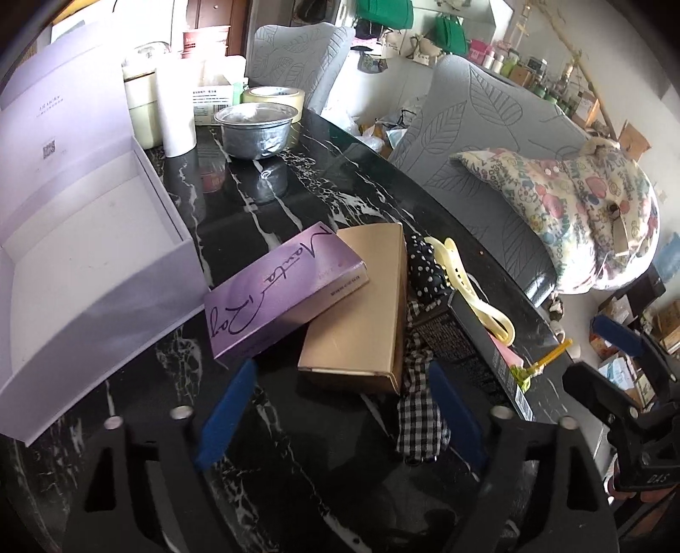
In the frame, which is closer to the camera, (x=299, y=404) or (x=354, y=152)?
(x=299, y=404)

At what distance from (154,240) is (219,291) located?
9.5 centimetres

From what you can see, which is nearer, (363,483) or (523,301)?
(363,483)

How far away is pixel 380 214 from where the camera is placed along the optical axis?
24.4cm

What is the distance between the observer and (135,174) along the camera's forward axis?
8.35 inches

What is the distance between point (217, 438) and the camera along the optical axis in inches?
2.69

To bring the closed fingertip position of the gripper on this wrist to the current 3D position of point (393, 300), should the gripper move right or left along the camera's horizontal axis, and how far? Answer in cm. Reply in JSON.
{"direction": "right", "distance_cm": 2.7}

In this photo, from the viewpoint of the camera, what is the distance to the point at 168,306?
0.13m

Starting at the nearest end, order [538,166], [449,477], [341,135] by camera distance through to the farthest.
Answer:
[449,477] → [538,166] → [341,135]

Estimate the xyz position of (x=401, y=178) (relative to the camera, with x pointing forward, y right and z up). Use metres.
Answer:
(0.301, 0.079, 0.137)

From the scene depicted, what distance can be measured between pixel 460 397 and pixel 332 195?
0.22m

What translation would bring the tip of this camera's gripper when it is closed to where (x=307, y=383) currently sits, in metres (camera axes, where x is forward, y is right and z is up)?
(0.012, -0.017, -0.020)

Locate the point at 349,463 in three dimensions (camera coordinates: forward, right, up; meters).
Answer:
(0.119, 0.006, -0.095)

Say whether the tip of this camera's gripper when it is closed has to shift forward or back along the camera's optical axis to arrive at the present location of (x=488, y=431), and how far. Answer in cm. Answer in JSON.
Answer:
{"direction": "back", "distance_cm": 6.9}

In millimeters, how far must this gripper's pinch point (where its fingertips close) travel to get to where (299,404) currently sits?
37

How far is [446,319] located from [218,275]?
14.9 centimetres

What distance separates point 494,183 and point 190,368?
391 mm

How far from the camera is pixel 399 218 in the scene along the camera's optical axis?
0.25 meters

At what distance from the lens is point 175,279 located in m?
0.12

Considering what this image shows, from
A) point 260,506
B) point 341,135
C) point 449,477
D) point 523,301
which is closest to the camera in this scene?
point 260,506

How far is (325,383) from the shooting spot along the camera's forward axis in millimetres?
130

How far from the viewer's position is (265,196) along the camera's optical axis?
23.0cm

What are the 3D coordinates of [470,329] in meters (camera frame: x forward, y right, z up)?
(0.115, 0.064, -0.020)

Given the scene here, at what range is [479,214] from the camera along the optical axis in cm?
37.9

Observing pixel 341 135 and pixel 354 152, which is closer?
pixel 354 152

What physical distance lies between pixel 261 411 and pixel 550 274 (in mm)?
416

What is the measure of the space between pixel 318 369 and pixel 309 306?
0.03 meters
